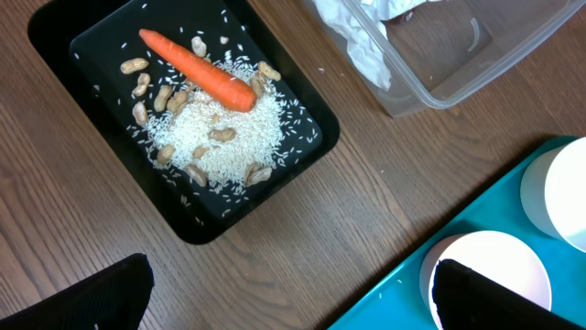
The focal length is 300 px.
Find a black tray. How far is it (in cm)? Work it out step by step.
Position in the image: (64, 21)
Edges: (106, 140), (261, 21)
Apparent size = √((261 - 106)² + (140 - 21)²) = 195 px
True size ≈ 19.2 cm
Distance from the camera = focal length × true size / apparent size = 300 × 19.2 / 195 = 29.5 cm
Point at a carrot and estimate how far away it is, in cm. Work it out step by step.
Position in the image: (229, 90)
Edges: (149, 30), (252, 107)
Apparent size = √((252 - 149)² + (107 - 30)²) = 129 px
True size ≈ 13.1 cm
Distance from the camera = focal length × true size / apparent size = 300 × 13.1 / 129 = 30.5 cm
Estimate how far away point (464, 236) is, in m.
0.279
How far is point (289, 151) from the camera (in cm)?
31.9
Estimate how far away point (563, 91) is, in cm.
34.8
